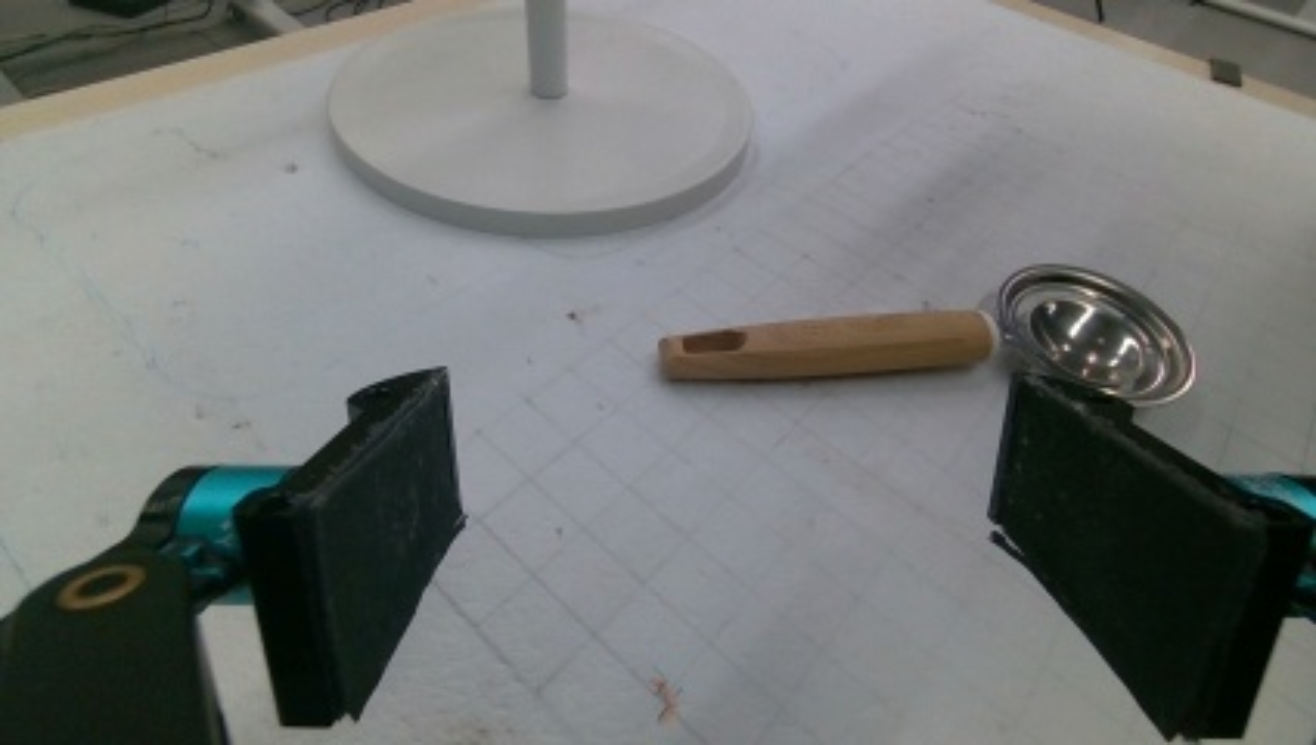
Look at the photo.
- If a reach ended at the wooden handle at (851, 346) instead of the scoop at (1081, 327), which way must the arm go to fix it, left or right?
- right
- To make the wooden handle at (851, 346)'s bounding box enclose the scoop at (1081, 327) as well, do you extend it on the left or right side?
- right
